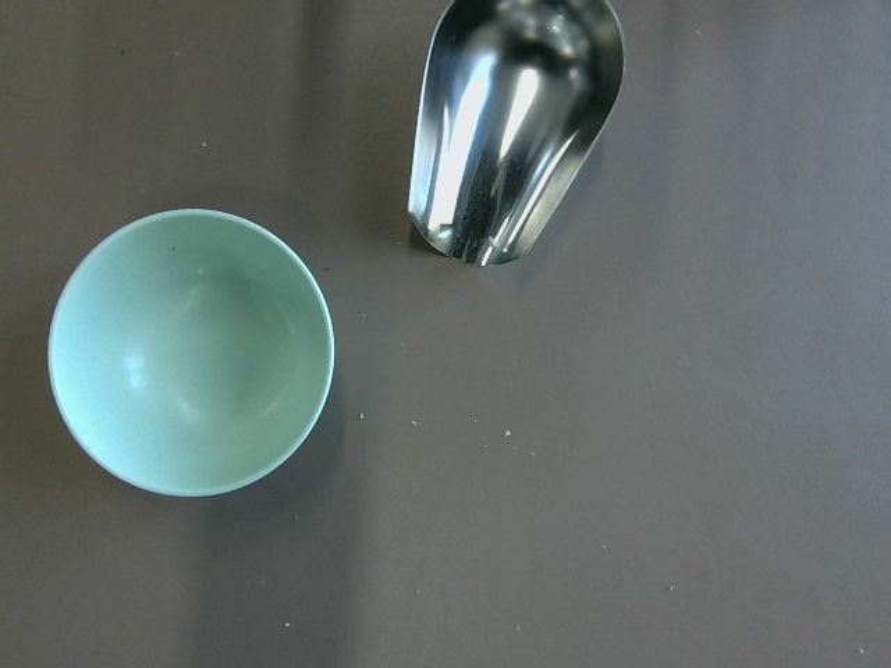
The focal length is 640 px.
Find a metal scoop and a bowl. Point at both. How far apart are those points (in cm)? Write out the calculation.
Metal scoop: at (524, 73), depth ≈ 33.4 cm
Bowl: at (190, 354), depth ≈ 35.3 cm
Offset in the image plane ≈ 23.3 cm
Depth offset = 35.3 − 33.4 = 1.9 cm
Straight-line distance = √(offset in the image plane² + depth offset²) = √(23.3² + 1.9²) = 23.4 cm
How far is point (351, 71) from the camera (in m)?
0.358
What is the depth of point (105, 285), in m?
0.317
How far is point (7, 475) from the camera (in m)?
0.356
